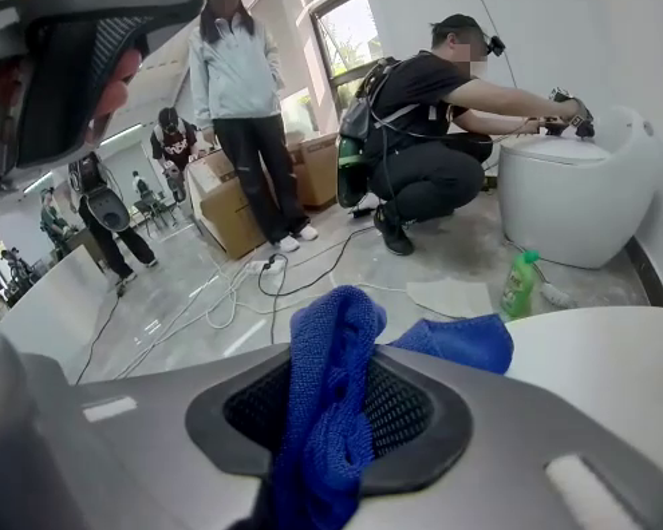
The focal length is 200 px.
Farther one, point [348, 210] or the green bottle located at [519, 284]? point [348, 210]
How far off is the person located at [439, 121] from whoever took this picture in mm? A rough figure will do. about 628 mm
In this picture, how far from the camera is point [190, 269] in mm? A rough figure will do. about 1375 mm
